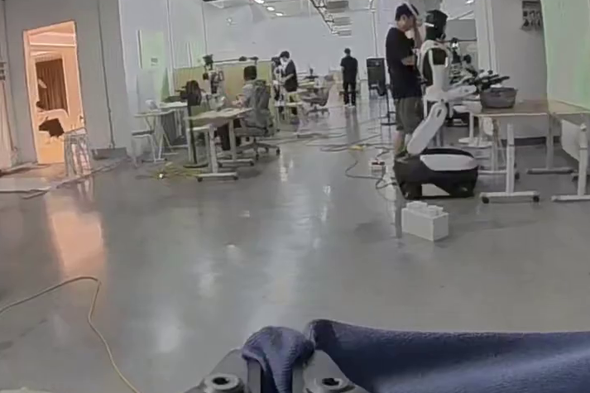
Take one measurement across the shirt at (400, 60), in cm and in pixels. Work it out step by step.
True size ≈ 64.3 cm
Edges: (395, 26), (407, 96)
Size in the image = √((407 - 395)² + (96 - 26)²) = 71 px
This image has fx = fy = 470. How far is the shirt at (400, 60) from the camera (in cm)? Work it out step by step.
Depth = focal length · true size / size in the image = 470 · 64.3 / 71 = 425.6 cm
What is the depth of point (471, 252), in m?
2.701
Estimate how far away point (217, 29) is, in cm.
729.2
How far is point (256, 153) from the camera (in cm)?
602.9
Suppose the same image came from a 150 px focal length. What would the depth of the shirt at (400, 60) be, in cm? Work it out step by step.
Depth = focal length · true size / size in the image = 150 · 64.3 / 71 = 135.8 cm
